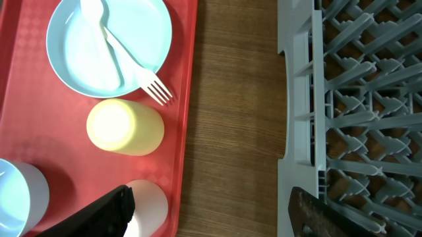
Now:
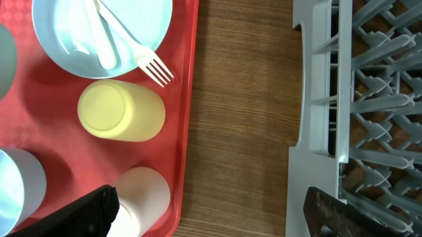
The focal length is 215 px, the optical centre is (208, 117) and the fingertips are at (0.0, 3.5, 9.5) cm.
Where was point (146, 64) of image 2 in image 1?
[148, 85]
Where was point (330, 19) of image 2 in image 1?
[307, 47]
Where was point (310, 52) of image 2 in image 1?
[292, 75]
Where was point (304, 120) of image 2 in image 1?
[289, 134]
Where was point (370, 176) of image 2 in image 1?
[351, 185]
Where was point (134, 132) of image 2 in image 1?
[136, 146]
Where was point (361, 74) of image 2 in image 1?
[339, 94]
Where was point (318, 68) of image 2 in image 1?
[300, 88]
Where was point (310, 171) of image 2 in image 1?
[295, 179]
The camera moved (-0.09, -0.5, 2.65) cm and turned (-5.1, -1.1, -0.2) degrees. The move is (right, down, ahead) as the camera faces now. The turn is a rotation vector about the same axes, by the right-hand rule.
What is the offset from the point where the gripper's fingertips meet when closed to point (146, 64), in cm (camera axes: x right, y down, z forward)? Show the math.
Match in image 1: (148, 85)
Lens distortion: small
With the camera's turn undone = (148, 85) rotated by (5.1, 1.1, 0.2) degrees = (152, 65)
Shift in x = 152 − 146 = 6 px, too small to triangulate
Depth by eye ≈ 26.0 cm
Right of the camera = (x − centre x) × depth / focal length = (146 − 208) × 26.0 / 215 = -7.5 cm
Down from the camera = (y − centre y) × depth / focal length = (64 − 117) × 26.0 / 215 = -6.4 cm
Offset = (right, down, depth) − fingertips = (-7.5, -6.4, 26.0) − (0.0, 3.5, 9.5) = (-7.5, -9.9, 16.5) cm
Would closing now pinch that exact spot? no
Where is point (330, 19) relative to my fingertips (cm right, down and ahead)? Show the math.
Match in image 1: (307, 47)
Lens distortion: small
With the camera's turn undone = (307, 47) rotated by (5.1, 1.1, 0.2) degrees = (316, 25)
Shift in x = 316 − 330 = -14 px
Pixels from centre = 316 − 208 = 108 px
Depth = (focal length × move right − pixels from centre × move ahead) / shift = (215 × (-0.09) − 108 × 2.65) / (-14) = (-19.35 − 286.2) / (-14) = -305.55 / (-14) = 21.8 cm
Right of the camera ≈ 12.5 cm
Down from the camera ≈ -10.1 cm
Offset = (right, down, depth) − fingertips = (12.5, -10.1, 21.8) − (0.0, 3.5, 9.5) = (12.5, -13.6, 12.3) cm
Would closing now pinch that exact spot? no
